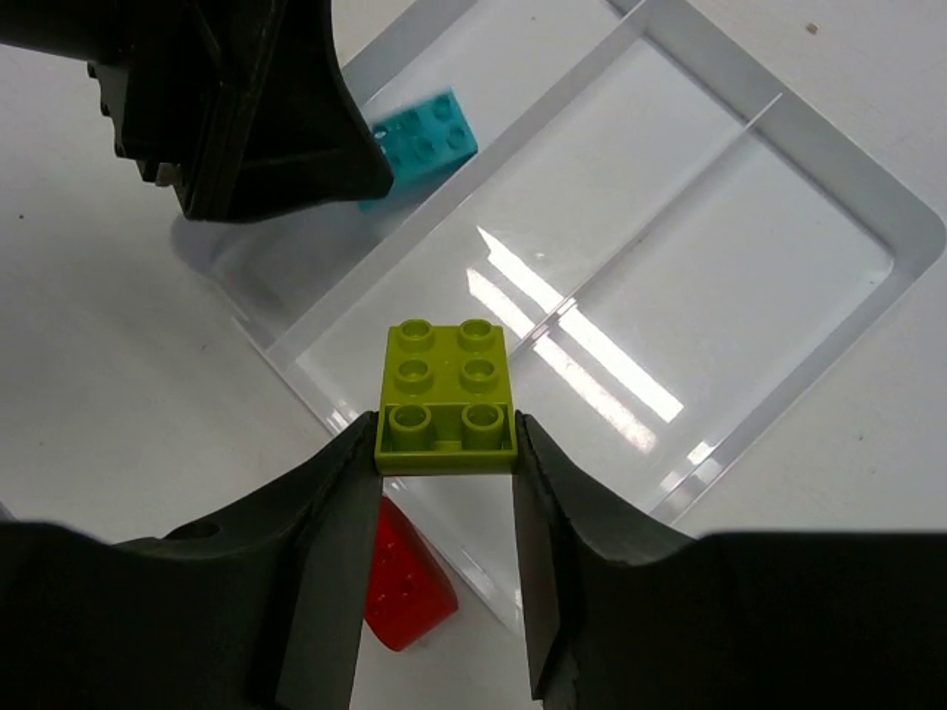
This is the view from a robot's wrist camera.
Estimate the lime brick at pixel (447, 392)'s real width, not how big it looks in the image.
[A] 0.5 centimeters
[B] 1.0 centimeters
[C] 3.1 centimeters
[D] 1.7 centimeters
Answer:
C
Of the cyan brick at pixel (425, 135) and the red brick at pixel (401, 585), which lies nearer to the camera?
[A] the red brick
[B] the cyan brick
Answer:
A
What distance separates the lime brick at pixel (447, 392) from the camera?
[A] 29.8 centimeters
[B] 14.2 centimeters
Answer:
B
